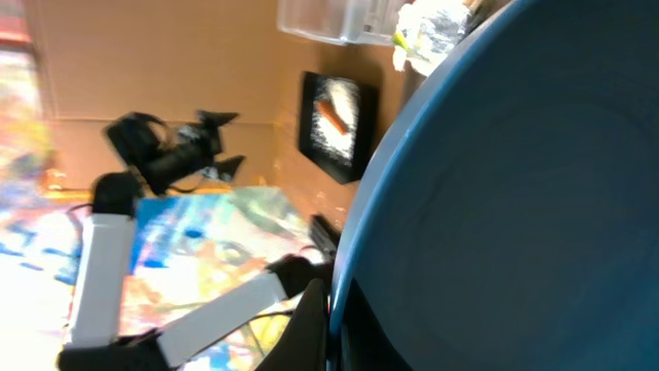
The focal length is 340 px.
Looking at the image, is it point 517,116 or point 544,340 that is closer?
point 517,116

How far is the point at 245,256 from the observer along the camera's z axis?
122.6 cm

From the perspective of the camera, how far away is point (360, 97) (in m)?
0.557

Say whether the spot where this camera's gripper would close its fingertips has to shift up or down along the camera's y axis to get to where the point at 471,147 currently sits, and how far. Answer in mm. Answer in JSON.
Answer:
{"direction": "up", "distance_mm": 46}

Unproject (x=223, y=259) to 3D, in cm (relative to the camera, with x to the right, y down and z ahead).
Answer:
(-36.7, 26.9, 119.6)

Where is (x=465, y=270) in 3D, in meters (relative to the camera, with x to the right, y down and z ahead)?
(0.052, 0.032, 0.125)

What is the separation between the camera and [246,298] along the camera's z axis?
0.542 metres

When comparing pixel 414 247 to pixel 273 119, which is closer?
pixel 414 247

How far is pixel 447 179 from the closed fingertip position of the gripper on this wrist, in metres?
0.056

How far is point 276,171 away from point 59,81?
2.024 feet

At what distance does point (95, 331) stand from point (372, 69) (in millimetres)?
569

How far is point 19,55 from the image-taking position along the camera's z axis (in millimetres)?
776

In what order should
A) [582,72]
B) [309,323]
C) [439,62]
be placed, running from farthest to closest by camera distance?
[439,62] → [582,72] → [309,323]

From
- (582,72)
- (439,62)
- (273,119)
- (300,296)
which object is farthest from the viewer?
(273,119)

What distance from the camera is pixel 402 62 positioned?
42.1 cm

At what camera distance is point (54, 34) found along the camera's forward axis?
2.546ft

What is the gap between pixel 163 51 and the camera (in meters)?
0.873

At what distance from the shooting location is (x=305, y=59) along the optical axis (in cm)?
83.7

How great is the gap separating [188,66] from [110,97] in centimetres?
21.6

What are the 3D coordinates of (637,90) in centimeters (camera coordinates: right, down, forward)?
(10.5, -3.1, 11.1)

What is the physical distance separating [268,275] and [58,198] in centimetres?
74.9

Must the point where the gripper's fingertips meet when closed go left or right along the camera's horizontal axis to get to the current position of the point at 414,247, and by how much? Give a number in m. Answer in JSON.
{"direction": "right", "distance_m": 0.031}

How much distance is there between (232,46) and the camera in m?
0.937

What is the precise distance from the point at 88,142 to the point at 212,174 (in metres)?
0.518

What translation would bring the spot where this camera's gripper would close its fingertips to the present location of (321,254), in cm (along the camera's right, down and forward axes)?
(-1.0, 12.4, 66.3)

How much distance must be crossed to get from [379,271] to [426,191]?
0.101 ft

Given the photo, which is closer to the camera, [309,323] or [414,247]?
[309,323]
